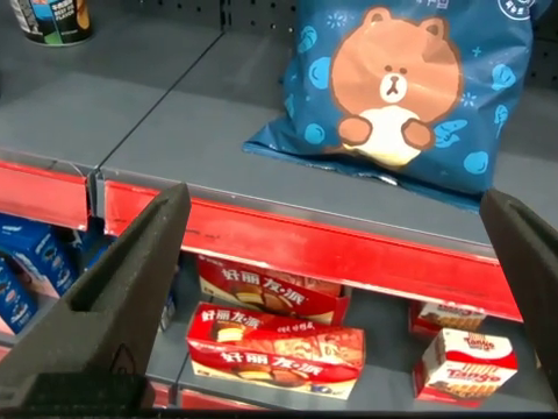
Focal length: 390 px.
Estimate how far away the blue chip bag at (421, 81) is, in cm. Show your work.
Physical span ≈ 16.1 cm
Edge pixels: (296, 49), (514, 105)
Span in pixels = √((514 − 296)² + (105 − 49)²) = 225 px
Distance from the camera = focal length × physical span ÷ span in pixels = 390 × 16.1 ÷ 225 = 27.9 cm
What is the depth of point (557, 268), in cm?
8.8
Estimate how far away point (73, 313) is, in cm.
7.4
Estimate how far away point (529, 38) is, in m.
0.259
